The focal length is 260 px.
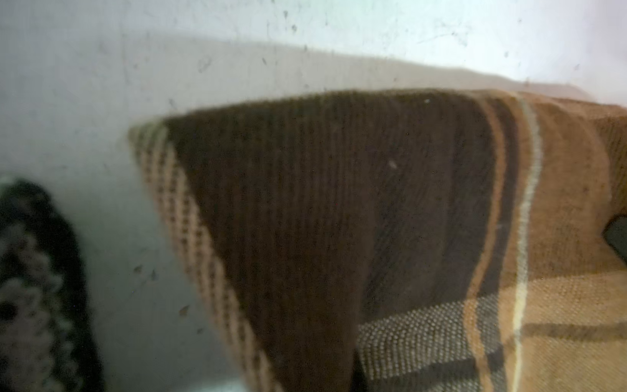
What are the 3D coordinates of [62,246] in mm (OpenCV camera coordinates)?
(-68, 13, 74)

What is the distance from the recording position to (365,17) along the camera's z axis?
10.5cm

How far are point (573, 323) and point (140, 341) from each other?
189mm

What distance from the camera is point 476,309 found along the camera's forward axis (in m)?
0.103

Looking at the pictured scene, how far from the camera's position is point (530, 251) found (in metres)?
0.110

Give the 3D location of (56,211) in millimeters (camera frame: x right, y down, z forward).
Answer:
(-72, 4, 76)

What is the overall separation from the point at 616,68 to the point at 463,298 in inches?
9.87

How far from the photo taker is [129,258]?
85mm

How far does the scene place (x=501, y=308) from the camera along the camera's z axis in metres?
0.107

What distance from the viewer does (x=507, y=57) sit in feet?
0.468

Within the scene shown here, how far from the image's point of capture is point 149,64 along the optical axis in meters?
0.080

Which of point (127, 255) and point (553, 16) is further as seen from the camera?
point (553, 16)

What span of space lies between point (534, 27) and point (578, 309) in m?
0.152

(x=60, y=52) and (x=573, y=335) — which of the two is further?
(x=573, y=335)

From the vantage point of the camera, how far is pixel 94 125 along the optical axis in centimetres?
7.7

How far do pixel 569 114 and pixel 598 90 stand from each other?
0.126 metres

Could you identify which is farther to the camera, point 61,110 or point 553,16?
point 553,16
